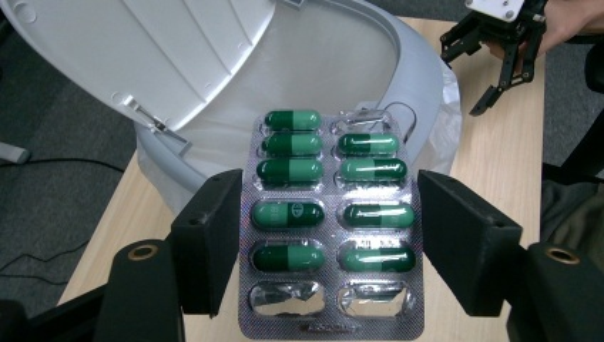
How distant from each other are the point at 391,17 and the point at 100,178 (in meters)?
1.457

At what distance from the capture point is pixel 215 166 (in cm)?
23.7

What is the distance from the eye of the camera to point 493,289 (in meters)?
0.068

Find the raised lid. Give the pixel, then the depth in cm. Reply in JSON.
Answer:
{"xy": [134, 49], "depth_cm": 18.7}

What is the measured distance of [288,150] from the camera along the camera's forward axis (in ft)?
0.299

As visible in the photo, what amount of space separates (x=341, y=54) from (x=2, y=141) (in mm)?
1943

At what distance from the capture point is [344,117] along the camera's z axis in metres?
0.103

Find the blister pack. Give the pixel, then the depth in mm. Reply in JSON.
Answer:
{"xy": [331, 223], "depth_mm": 82}

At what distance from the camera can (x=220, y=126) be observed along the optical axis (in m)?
0.281

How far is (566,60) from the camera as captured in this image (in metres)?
1.187

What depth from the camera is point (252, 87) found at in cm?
29.8

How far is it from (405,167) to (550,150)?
130.2 centimetres

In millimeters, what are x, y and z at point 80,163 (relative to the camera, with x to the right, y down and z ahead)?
(-994, -36, 1377)

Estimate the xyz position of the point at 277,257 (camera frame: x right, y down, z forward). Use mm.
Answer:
(-6, 21, 77)

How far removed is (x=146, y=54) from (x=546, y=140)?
4.316ft

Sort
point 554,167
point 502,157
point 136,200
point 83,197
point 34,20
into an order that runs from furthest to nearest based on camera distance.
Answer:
point 83,197 → point 554,167 → point 136,200 → point 502,157 → point 34,20

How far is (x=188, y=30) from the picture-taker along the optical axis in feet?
0.698

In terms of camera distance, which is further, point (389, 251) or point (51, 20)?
point (51, 20)

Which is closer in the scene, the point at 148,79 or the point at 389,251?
the point at 389,251
